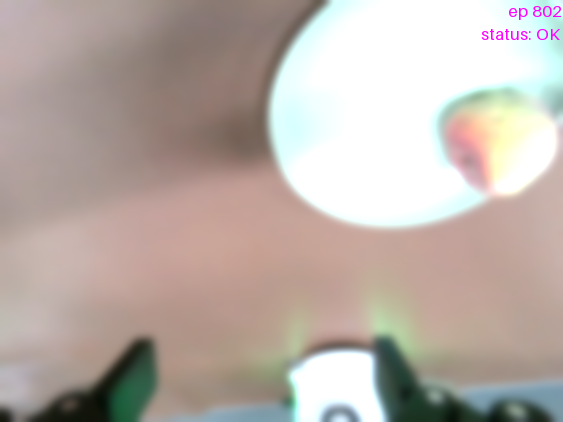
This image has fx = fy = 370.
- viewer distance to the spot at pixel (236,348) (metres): 0.610
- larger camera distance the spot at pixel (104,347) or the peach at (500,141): spot at pixel (104,347)
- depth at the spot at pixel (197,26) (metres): 0.266
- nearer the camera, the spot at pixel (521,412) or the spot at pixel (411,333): spot at pixel (521,412)
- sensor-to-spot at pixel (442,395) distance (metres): 0.102
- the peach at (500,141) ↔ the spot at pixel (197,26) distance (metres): 0.231
